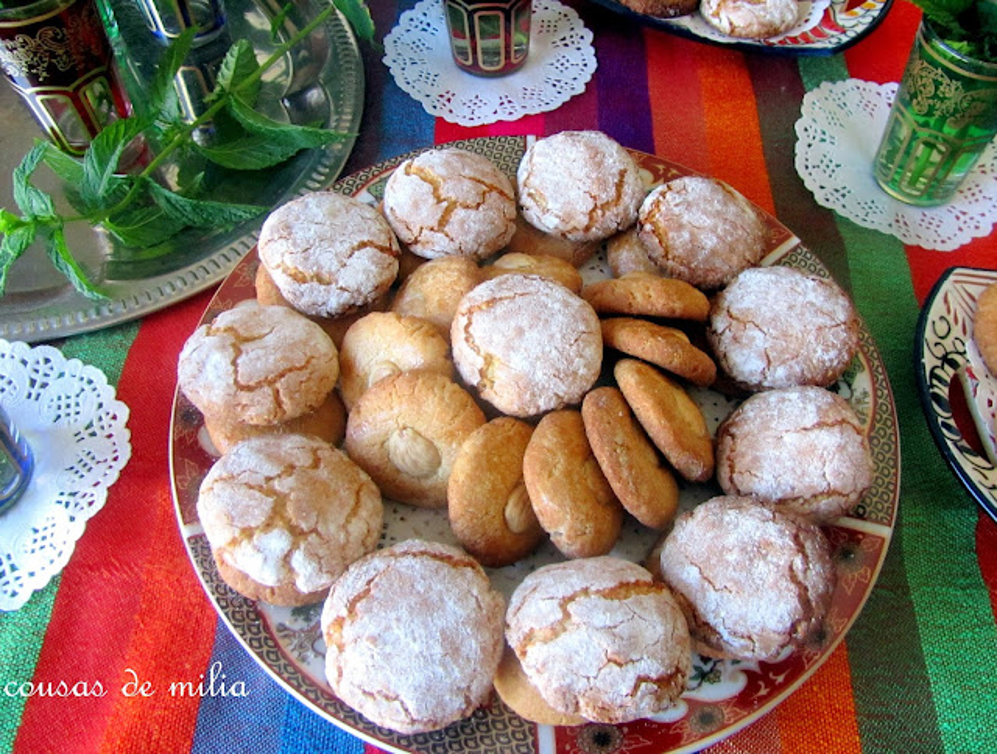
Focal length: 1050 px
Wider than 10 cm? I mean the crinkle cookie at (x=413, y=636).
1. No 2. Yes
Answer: 1. No
